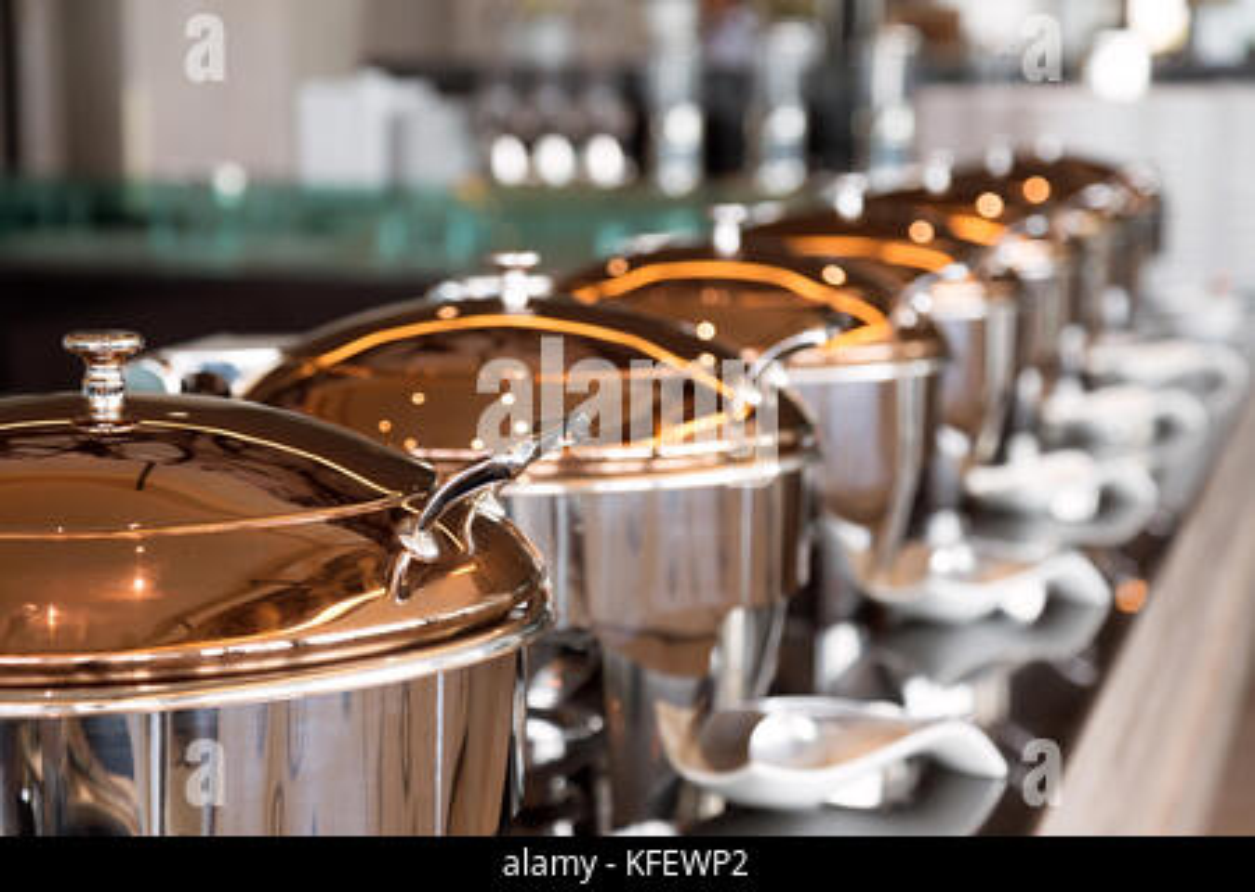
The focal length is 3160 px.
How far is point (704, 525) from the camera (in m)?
2.15
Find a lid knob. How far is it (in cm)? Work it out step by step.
Position in the image: (104, 372)
Edges: (101, 333), (107, 425)
Size in the image = √((107 - 101)² + (425 - 333)²) = 92 px
True size ≈ 5.4 cm
Distance from the camera = focal length × true size / size in the image = 3160 × 5.4 / 92 = 185.5 cm
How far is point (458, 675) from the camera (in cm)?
178.9
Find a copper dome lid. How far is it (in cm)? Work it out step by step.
Position in the image: (528, 380)
Edges: (260, 380), (807, 425)
Size in the image = √((807 - 260)² + (425 - 380)²) = 549 px
True size ≈ 37.9 cm
Distance from the camera = focal length × true size / size in the image = 3160 × 37.9 / 549 = 218.1 cm
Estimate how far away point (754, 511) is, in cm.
219.0
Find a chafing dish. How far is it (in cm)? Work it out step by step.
Position in the image: (601, 505)
Edges: (428, 299), (768, 678)
Size in the image = √((768 - 428)² + (678 - 299)²) = 509 px
True size ≈ 35.0 cm
Distance from the camera = focal length × true size / size in the image = 3160 × 35.0 / 509 = 217.3 cm
